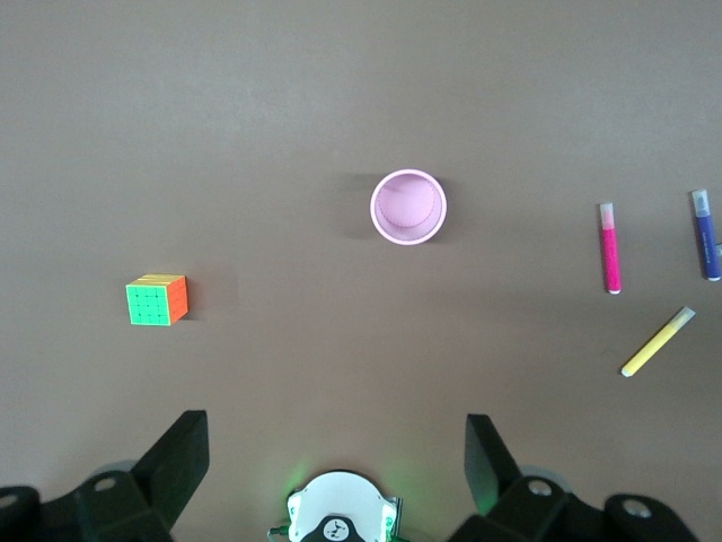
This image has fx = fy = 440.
Operator: quick check: the pink cup @ 407,207 or the spot at pixel 149,368 closer to cam? Tell me briefly.
Robot: Should be the pink cup @ 407,207.
Operator: Compare the depth of the spot at pixel 345,20 and the spot at pixel 5,200; which is closer to the camera? Tell me briefly.
Robot: Should be the spot at pixel 345,20.
Operator: The spot at pixel 390,99 and the spot at pixel 169,325: which is further from the camera? Tell me briefly.
Robot: Probably the spot at pixel 169,325.
Operator: Estimate how far from the lens the spot at pixel 207,253 is. Answer in a sentence.
Robot: I'd say 65.1 cm.
Operator: Estimate depth: the spot at pixel 627,242. Answer in a sentence.
Robot: The spot at pixel 627,242 sits about 60.2 cm away.
Operator: The spot at pixel 169,325 from the pink cup @ 407,207, distance? Answer in a sentence.
Robot: The distance is about 41.4 cm.
